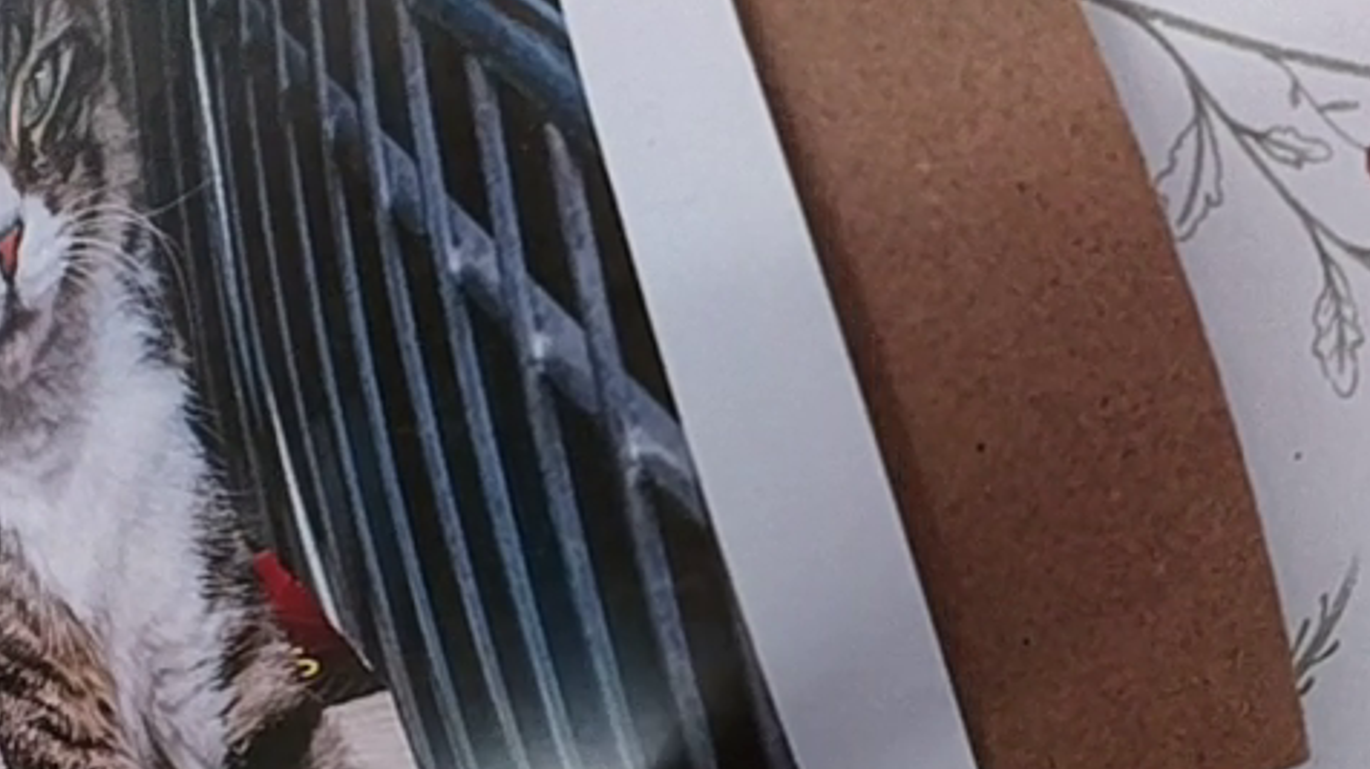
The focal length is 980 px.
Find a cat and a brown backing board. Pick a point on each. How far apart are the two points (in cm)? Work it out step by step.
Cat: at (159, 721), depth ≈ 11.8 cm
Brown backing board: at (997, 252), depth ≈ 7.9 cm
Gap across the image ≈ 12.0 cm
Depth gap = 11.8 - 7.9 = 3.9 cm
Straight-line distance = sqrt(gap across the image^2 + depth gap^2) = sqrt(12.0^2 + 3.9^2) = 12.6 cm
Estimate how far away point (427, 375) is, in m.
0.095
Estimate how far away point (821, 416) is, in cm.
8.5
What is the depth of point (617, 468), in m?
0.091
